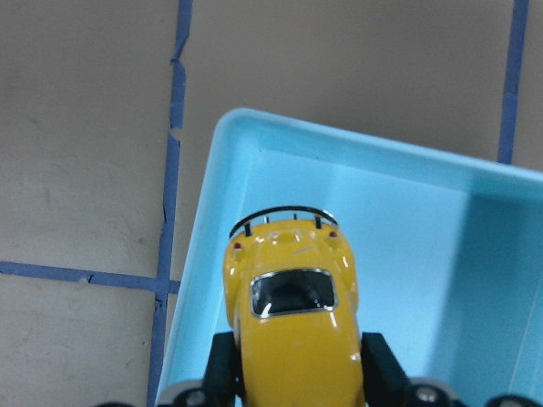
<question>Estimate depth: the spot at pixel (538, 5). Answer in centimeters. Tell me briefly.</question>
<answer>The depth is 29.2 cm.</answer>
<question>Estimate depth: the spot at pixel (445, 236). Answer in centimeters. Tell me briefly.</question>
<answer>The depth is 30.1 cm.</answer>
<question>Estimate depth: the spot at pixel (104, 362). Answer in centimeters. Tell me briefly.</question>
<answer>The depth is 32.6 cm.</answer>
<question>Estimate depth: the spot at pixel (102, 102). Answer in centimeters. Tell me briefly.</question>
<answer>The depth is 31.3 cm.</answer>
